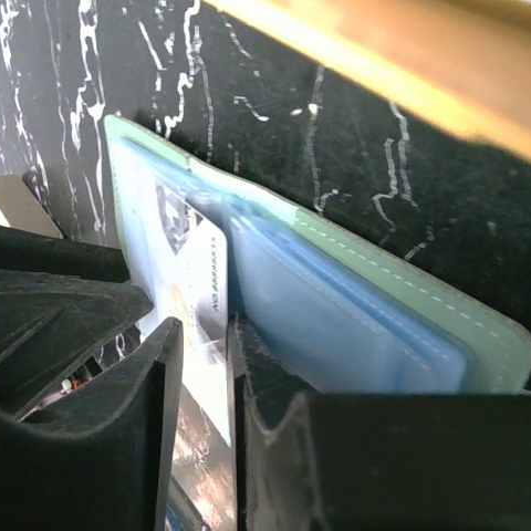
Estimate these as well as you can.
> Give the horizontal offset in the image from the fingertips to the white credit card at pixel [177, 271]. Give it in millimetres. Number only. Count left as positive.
10
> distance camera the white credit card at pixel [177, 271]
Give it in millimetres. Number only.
167
